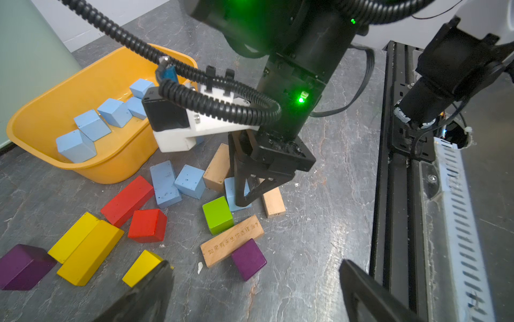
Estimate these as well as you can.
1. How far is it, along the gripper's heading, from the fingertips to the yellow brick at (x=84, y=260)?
About 0.068 m along the axis.
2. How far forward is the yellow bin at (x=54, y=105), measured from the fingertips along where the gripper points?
That'd be 0.210 m.
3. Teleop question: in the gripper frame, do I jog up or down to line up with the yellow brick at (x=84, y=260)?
Move the gripper down.
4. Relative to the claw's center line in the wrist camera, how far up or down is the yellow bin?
Jog 0.038 m up.
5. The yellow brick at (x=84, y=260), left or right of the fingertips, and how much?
It comes to 0.189 m left.
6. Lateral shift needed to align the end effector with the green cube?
Roughly 0.044 m left.
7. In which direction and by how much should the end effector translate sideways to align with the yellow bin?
0.298 m left or so.
